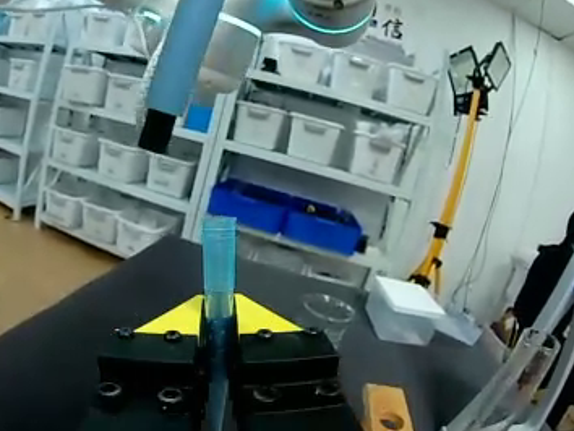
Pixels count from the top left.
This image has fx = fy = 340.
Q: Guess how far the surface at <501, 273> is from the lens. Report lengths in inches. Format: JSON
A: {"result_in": 94.0}
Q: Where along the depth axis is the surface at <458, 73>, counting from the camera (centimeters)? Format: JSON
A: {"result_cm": 183.2}
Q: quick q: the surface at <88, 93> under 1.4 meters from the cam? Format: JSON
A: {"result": false}
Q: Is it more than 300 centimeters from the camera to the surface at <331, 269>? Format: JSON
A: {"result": false}
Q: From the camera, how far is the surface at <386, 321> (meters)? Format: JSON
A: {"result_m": 0.520}
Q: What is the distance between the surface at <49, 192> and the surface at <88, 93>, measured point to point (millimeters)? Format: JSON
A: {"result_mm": 749}
